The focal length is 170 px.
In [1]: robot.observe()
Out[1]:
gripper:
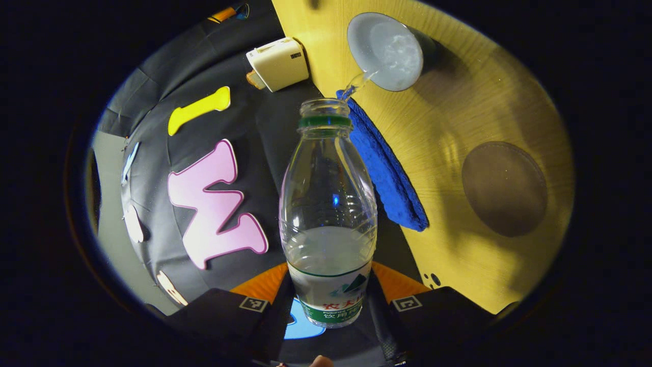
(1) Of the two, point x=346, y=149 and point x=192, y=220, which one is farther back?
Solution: That's point x=192, y=220.
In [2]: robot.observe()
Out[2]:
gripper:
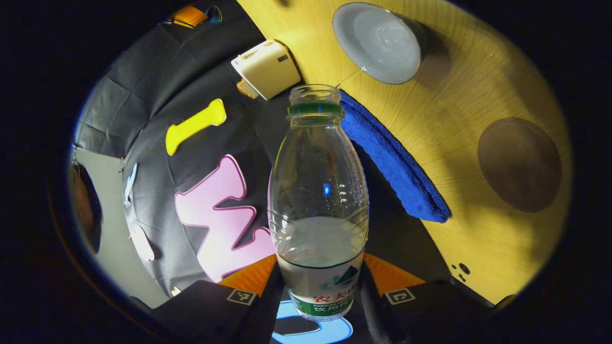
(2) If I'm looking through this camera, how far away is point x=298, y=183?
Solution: Point x=298, y=183 sits about 8.0 centimetres away.
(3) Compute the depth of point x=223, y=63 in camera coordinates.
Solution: I'd say 63.8 centimetres.
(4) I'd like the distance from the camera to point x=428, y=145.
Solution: That's 20.2 centimetres.
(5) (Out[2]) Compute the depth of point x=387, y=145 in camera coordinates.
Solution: Around 29.9 centimetres.
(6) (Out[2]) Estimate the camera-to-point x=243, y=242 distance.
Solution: Approximately 37.0 centimetres.
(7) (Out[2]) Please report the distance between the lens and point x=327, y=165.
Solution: Point x=327, y=165 sits about 7.9 centimetres away.
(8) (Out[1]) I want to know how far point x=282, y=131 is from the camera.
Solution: I'd say 42.2 centimetres.
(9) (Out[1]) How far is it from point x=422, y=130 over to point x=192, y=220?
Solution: Straight line: 59.6 centimetres.
